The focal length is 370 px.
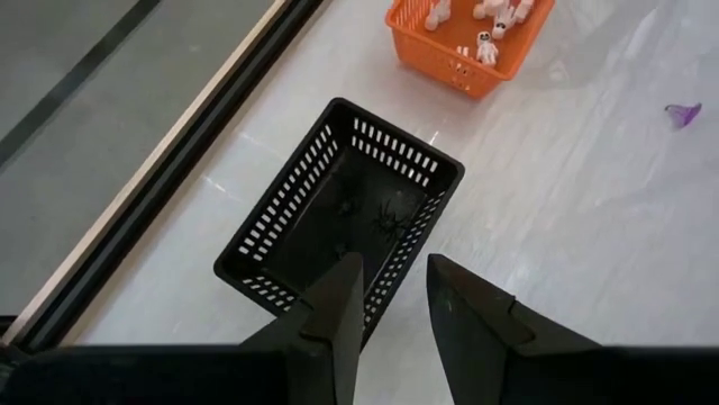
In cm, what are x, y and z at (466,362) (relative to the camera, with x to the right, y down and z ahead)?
(2.2, 3.3, 7.6)

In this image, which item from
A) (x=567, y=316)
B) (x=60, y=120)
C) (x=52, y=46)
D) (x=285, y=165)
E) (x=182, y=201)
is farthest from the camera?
(x=52, y=46)

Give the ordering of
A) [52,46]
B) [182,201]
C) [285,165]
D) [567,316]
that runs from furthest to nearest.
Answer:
[52,46] → [182,201] → [567,316] → [285,165]

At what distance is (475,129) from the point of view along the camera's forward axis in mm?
327

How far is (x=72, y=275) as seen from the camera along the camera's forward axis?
28.4 cm

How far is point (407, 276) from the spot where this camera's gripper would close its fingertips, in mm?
190

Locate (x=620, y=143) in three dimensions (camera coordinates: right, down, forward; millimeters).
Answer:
(230, -56, 321)

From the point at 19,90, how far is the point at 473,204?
173.4 cm

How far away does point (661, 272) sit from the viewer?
0.955 ft

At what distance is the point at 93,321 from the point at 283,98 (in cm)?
24.3

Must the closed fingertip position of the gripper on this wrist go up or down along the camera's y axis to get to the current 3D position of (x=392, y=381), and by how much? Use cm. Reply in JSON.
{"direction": "down", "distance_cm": 11.3}

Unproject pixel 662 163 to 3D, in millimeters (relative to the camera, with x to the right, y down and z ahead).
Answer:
(263, -37, 315)

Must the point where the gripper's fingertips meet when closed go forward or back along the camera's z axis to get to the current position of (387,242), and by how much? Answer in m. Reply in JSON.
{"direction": "forward", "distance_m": 0.186}

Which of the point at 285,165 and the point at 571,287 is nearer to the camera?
the point at 285,165

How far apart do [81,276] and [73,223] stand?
115.4 cm

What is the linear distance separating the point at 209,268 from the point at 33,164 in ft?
4.571

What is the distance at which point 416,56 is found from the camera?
1.041 feet

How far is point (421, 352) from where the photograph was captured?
27.8cm

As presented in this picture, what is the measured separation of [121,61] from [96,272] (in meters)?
1.395

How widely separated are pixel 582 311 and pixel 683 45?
28.0 centimetres

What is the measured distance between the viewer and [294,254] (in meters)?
0.294

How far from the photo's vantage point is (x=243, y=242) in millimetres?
254

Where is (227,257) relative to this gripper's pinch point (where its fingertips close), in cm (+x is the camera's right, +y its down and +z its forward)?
(-10.1, 1.5, 13.4)

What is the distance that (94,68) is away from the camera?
133.5 cm

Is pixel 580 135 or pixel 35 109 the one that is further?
pixel 35 109

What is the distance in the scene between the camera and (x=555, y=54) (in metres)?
0.346

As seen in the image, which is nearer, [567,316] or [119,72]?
[567,316]
